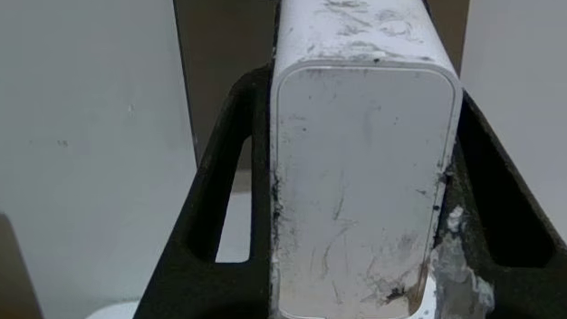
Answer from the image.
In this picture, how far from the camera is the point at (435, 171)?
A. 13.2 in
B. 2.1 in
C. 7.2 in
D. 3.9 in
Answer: D
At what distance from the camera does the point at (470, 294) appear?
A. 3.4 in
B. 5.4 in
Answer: A
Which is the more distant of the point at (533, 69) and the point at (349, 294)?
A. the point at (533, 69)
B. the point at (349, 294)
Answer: A
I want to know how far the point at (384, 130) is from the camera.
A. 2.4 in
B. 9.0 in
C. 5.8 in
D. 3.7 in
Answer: D
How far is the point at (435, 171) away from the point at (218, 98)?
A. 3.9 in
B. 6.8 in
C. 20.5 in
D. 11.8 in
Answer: A
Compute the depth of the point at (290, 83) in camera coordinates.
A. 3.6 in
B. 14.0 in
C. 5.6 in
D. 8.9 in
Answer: A
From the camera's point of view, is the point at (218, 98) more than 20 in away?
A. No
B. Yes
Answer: A
